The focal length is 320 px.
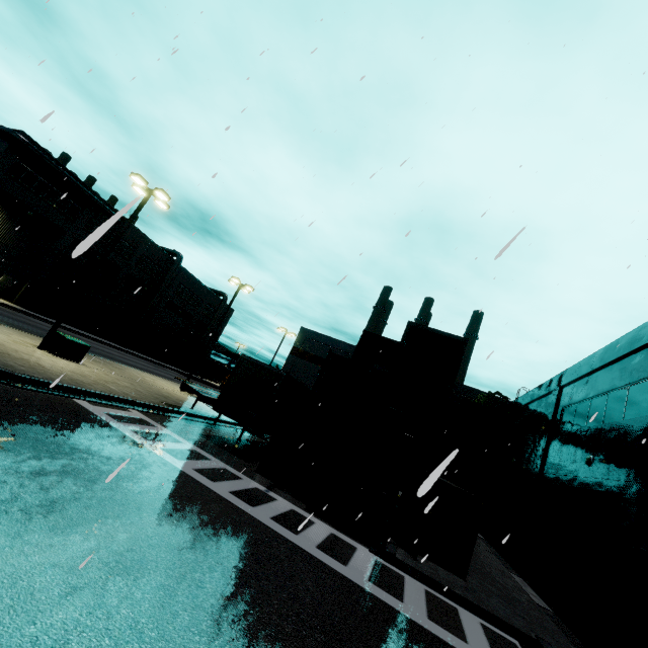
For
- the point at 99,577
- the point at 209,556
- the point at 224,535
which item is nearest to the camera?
the point at 99,577

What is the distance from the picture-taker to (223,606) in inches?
179

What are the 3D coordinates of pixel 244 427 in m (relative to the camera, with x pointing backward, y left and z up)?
(-17.80, 4.37, -5.70)

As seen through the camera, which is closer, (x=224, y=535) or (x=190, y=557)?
(x=190, y=557)

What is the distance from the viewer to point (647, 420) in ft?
35.4

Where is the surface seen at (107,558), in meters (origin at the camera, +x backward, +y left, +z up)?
(-4.45, 2.97, -3.22)

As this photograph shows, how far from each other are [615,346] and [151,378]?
28.3 metres

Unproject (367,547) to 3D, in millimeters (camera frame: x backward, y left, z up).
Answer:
(-9969, -1324, -6869)

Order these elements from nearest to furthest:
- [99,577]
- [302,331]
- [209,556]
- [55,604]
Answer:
[55,604] → [99,577] → [209,556] → [302,331]

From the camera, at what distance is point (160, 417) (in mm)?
14469

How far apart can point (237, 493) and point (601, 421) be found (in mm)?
15043

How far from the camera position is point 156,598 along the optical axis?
4.14 meters

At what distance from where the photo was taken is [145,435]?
10.7 m

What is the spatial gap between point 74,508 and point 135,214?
16463mm

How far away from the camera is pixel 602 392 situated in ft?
46.9

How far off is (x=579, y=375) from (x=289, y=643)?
18480 millimetres

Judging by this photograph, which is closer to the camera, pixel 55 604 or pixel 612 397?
pixel 55 604

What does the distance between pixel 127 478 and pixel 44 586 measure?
12.3 feet

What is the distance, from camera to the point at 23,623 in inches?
122

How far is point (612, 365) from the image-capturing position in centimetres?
1434

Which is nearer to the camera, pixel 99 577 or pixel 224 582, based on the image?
pixel 99 577

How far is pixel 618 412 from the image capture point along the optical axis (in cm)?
1287

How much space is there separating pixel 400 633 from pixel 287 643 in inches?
111
